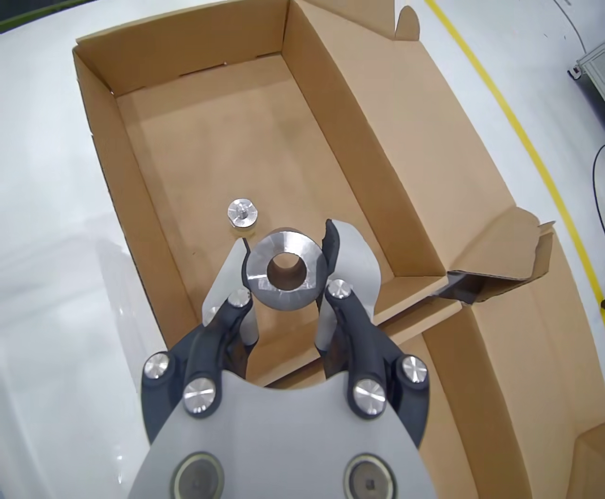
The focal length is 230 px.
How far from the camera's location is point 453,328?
0.200m

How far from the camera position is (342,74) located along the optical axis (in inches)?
8.10

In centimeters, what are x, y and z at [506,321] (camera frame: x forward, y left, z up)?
(21.0, -21.0, -8.1)

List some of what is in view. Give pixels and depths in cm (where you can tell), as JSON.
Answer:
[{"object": "open cardboard box", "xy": [156, 142], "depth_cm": 23.6}, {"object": "thick metal ring", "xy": [285, 272]}, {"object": "small hex bolt", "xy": [242, 213], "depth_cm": 18.9}]

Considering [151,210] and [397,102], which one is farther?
[397,102]

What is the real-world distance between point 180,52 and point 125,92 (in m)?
0.076

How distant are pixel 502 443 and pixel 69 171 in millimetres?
495

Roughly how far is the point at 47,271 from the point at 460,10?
2457 millimetres

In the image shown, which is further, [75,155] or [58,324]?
[75,155]

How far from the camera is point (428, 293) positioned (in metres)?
0.179

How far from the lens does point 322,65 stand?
0.223 meters

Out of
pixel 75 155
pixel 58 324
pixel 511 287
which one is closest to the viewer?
pixel 511 287

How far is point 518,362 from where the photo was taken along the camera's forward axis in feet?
0.649

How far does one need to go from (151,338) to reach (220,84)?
0.282 metres

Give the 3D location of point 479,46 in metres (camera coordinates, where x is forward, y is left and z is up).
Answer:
(1.345, -1.213, 1.273)

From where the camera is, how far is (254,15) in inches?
8.97

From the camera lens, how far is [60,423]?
179 millimetres

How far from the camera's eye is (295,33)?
0.791 feet
